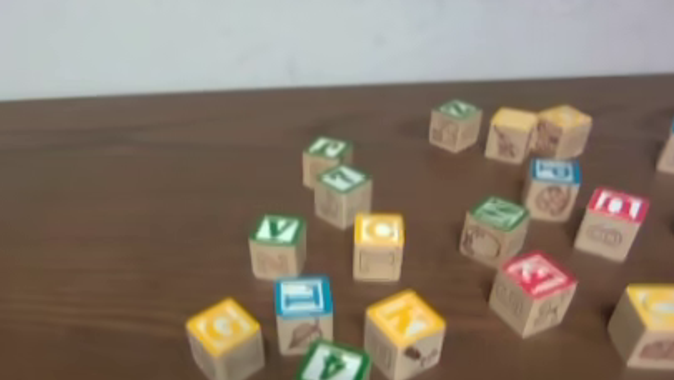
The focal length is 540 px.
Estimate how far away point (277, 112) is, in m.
0.535
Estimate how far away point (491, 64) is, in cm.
54.5
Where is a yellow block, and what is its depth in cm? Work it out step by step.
Pixel: (220, 327)
Edge pixels: (199, 339), (245, 312)
Size in pixels = √((245 − 199)² + (339 − 312)²) = 53 px
True size ≈ 2.8 cm
Depth = focal length × true size / size in pixels = 540 × 2.8 / 53 = 28.5 cm
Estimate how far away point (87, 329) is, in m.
0.332
